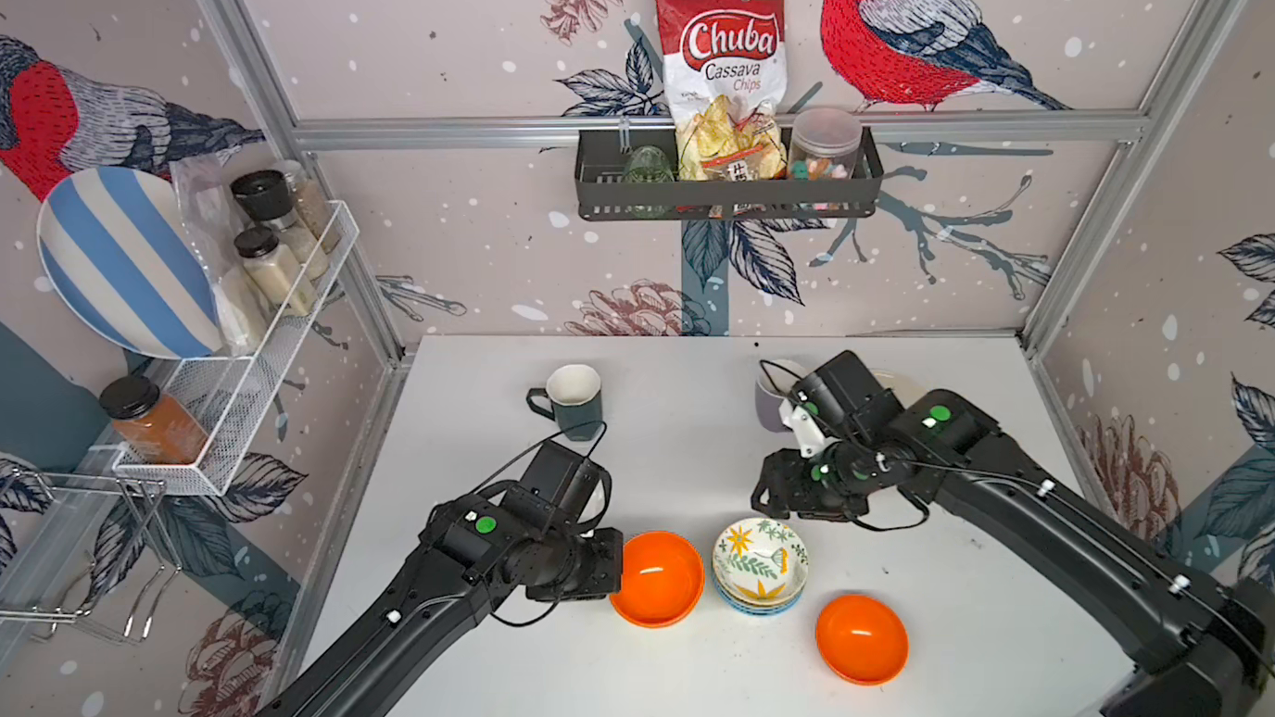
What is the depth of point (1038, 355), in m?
1.267
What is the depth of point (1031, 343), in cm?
125.3
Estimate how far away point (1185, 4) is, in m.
0.848
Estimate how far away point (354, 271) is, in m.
1.116
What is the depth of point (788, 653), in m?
0.871
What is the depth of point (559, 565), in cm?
61.8
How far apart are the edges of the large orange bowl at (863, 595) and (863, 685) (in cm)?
10.5
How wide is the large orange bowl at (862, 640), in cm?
11.9
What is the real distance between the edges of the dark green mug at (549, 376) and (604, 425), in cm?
11.5
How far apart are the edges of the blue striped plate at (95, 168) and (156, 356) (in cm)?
19.4
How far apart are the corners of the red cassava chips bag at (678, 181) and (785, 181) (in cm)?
14.6
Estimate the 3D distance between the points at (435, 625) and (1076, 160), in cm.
108.3
